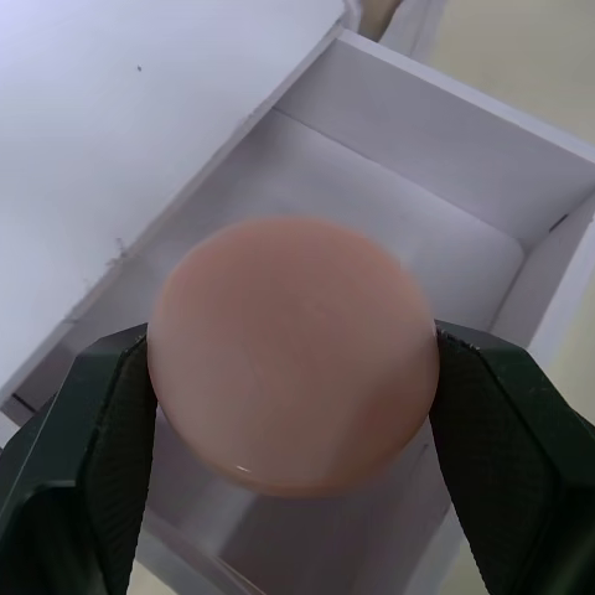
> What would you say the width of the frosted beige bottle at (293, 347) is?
About 49 mm.
